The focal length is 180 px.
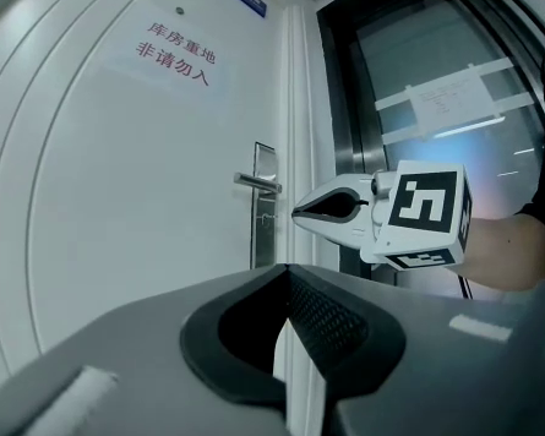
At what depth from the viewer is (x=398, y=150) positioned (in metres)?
0.638

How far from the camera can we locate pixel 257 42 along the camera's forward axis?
0.468 metres

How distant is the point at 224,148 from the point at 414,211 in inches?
15.58

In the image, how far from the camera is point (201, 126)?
0.366 metres

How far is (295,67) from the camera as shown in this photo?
0.553 metres

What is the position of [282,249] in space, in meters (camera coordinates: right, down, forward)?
(0.025, 0.083, 0.493)

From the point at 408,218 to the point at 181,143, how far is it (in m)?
0.395

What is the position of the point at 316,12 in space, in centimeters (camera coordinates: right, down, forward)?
(31.0, -150.5, 82.6)

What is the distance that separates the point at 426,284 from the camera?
56.9cm

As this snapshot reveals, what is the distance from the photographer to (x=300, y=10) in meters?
0.614

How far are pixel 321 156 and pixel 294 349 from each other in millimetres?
628

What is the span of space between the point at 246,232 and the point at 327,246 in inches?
12.52

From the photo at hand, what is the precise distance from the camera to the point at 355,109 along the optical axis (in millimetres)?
747

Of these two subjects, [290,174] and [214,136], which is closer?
[214,136]

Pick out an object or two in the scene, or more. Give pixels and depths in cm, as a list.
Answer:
- lock (262, 186): 42.0 cm

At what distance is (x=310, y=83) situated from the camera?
585 millimetres

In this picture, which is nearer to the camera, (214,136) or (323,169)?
(214,136)

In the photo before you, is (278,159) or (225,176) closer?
(225,176)
